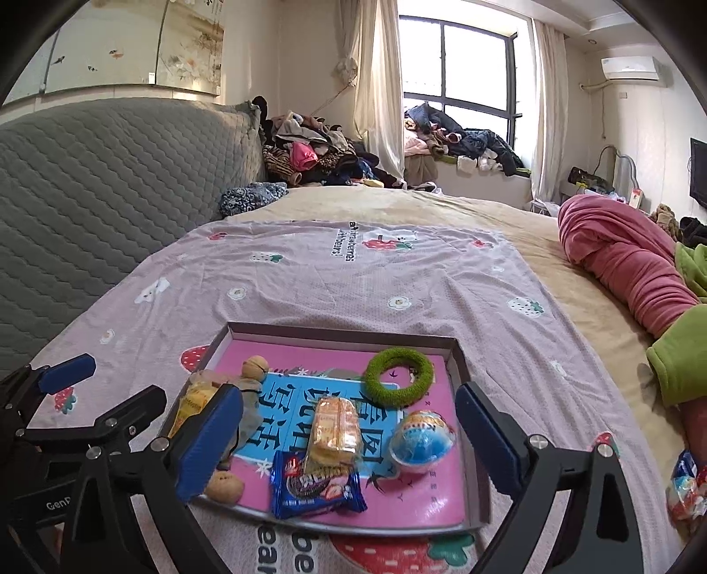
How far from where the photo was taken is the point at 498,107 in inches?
88.40

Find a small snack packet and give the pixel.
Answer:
[686,490]

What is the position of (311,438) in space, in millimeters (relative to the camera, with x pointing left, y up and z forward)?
(32, -105, 201)

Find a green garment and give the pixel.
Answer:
(681, 353)

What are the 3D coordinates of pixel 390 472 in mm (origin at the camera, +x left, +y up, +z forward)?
(-36, -148, 213)

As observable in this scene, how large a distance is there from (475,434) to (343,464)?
0.415ft

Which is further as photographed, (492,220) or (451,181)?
(451,181)

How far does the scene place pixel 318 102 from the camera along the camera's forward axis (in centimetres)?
193.1

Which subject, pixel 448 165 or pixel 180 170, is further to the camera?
pixel 448 165

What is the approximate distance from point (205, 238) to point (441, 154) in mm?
2361

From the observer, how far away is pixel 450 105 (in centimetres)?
236.6

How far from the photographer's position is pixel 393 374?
31.1 centimetres

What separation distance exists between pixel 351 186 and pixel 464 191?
1.426 meters

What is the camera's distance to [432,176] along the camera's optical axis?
229.6cm

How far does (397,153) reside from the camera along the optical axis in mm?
2069

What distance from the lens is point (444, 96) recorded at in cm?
231.8

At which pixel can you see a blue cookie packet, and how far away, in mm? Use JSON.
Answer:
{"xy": [316, 483], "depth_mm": 182}

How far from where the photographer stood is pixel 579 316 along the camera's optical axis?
15.98 inches

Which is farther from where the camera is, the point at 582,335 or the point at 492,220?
the point at 492,220

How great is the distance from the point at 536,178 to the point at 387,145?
1544 mm
